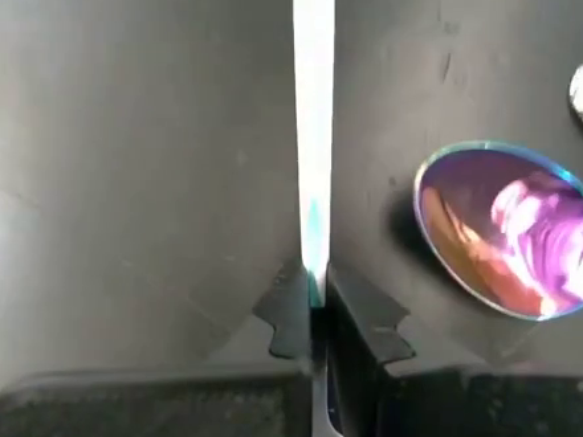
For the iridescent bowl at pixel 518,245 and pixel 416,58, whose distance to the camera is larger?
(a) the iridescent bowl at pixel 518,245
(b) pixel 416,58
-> (b) pixel 416,58
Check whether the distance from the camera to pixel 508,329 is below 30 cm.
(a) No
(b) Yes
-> (b) Yes
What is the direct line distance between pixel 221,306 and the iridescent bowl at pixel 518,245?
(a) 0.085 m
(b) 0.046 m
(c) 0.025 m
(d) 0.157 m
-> (a) 0.085 m
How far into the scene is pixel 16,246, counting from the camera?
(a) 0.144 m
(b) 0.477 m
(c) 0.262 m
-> (a) 0.144 m
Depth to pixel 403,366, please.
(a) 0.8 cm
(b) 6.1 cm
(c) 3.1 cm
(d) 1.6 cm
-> (b) 6.1 cm
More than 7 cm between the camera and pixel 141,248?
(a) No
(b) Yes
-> (b) Yes
